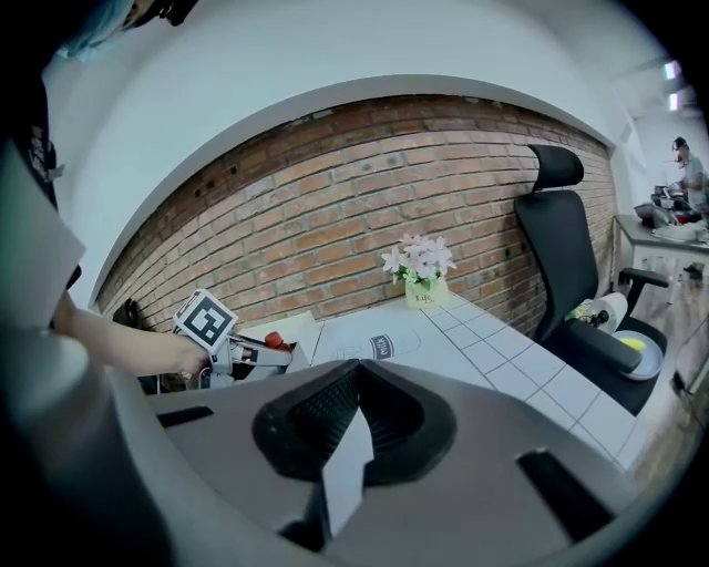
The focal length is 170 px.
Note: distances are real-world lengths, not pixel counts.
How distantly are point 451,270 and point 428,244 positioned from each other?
0.766 feet

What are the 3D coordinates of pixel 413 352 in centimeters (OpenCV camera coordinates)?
(10.8, 14.1, 30.1)

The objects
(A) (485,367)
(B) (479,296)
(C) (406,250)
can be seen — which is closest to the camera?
(A) (485,367)

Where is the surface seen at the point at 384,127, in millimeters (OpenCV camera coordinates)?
(90, -507, 441)

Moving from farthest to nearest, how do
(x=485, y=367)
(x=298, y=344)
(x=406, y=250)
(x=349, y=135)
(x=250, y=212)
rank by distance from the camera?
(x=250, y=212) → (x=349, y=135) → (x=406, y=250) → (x=298, y=344) → (x=485, y=367)

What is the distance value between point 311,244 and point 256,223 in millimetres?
214

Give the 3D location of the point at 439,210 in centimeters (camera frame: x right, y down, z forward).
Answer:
(27.1, -23.1, 50.5)

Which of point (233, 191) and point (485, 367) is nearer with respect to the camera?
point (485, 367)

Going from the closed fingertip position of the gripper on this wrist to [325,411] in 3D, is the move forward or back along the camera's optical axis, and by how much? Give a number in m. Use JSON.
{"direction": "back", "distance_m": 0.036}

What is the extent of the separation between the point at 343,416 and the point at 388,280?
0.49 meters

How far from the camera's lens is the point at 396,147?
45.9 cm

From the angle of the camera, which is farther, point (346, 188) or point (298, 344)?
point (346, 188)

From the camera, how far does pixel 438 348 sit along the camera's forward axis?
0.944 feet

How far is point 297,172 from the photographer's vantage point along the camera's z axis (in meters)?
0.47

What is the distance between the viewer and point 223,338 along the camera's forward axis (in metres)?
0.19

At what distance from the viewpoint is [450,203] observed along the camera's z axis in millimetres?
499

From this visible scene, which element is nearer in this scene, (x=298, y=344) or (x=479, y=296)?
(x=298, y=344)

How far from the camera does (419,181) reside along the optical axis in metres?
0.48

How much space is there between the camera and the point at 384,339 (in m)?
0.37

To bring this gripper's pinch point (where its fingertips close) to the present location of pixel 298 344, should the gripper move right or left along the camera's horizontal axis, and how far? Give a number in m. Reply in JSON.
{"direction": "left", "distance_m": 0.120}

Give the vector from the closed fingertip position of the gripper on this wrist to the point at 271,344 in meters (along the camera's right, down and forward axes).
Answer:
(-0.155, 0.070, 0.178)

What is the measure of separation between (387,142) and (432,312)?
1.799ft

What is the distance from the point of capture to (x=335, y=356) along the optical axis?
365mm

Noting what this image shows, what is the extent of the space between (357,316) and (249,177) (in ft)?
2.00

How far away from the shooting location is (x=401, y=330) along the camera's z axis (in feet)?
1.26

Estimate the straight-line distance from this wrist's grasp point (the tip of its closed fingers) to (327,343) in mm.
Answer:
350

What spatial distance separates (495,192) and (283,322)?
86.5 centimetres
